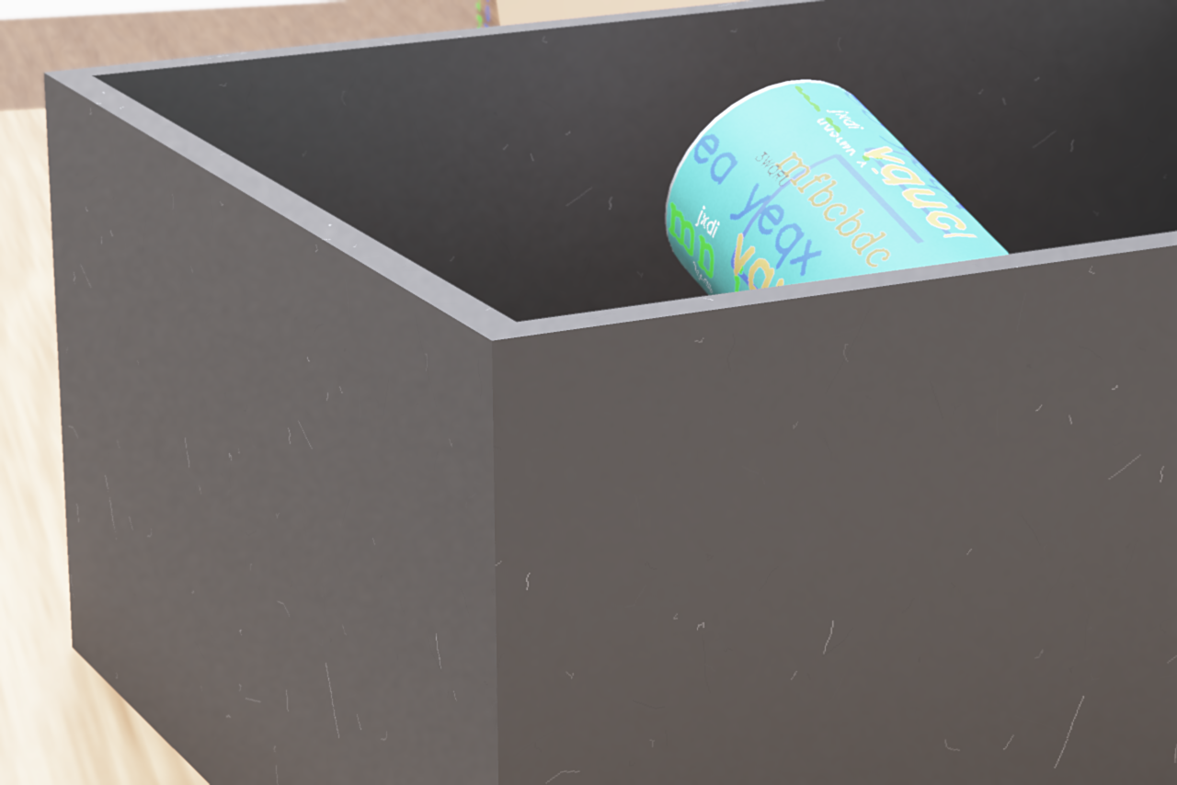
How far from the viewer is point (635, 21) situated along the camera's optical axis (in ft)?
3.67

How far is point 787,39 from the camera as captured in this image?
1142 millimetres

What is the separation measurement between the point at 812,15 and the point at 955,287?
12.41 inches

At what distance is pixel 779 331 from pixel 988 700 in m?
0.11

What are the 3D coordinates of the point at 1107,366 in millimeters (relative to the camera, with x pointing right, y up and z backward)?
(118, 6, -866)

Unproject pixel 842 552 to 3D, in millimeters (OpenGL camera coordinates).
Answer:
(57, -36, -847)

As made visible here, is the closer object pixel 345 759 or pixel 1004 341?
pixel 1004 341

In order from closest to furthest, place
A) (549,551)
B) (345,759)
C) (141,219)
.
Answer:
1. (549,551)
2. (345,759)
3. (141,219)

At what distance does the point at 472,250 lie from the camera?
111.4cm

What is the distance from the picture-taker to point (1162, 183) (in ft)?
3.99

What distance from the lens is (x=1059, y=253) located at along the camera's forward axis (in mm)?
859

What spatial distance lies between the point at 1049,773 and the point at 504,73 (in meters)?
0.31

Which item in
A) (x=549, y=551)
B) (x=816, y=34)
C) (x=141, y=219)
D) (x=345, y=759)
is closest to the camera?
(x=549, y=551)

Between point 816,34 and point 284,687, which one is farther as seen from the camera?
point 816,34

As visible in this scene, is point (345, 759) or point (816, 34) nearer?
point (345, 759)

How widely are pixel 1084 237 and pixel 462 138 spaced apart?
22.2 cm

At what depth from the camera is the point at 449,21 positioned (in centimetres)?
553.1

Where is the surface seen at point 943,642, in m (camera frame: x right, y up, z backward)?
(0.081, -0.057, -0.866)

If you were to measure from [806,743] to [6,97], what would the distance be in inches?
169.66

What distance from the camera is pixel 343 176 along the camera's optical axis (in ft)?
3.58

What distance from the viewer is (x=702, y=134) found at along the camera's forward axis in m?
1.03

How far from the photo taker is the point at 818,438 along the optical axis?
2.745 ft

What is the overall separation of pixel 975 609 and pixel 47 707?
308 mm
